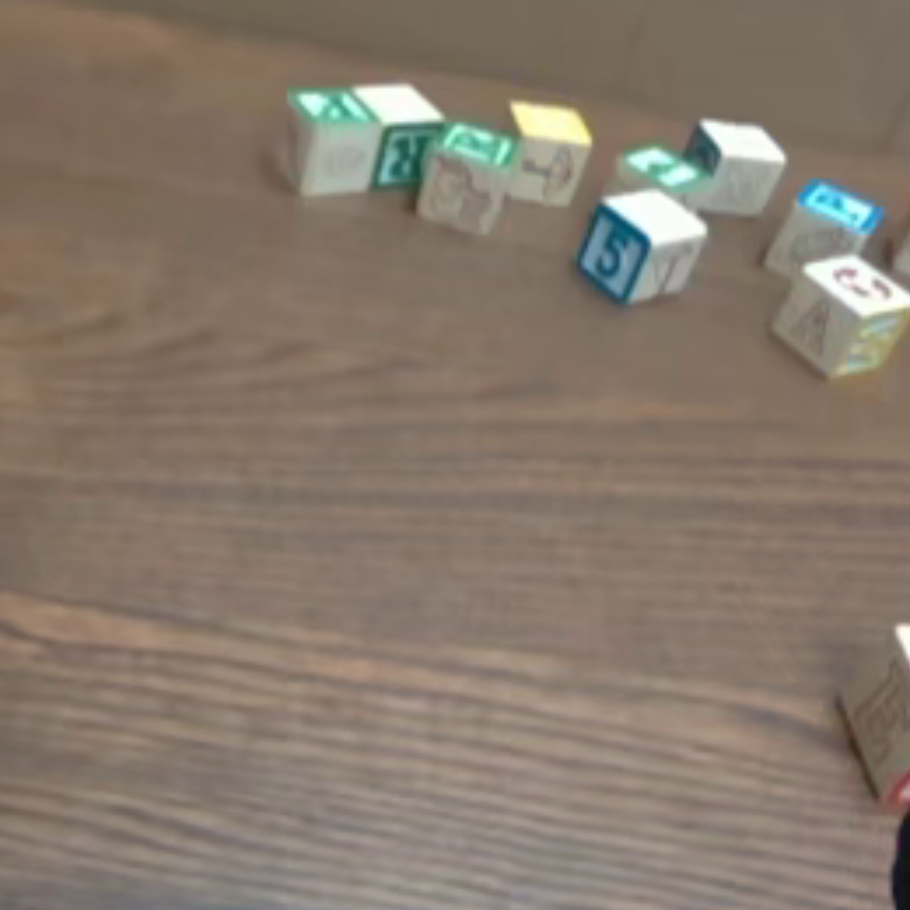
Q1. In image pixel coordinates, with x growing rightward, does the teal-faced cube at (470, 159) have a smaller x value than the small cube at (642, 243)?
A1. yes

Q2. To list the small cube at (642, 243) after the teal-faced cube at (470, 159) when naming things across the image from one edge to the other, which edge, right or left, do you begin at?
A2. left

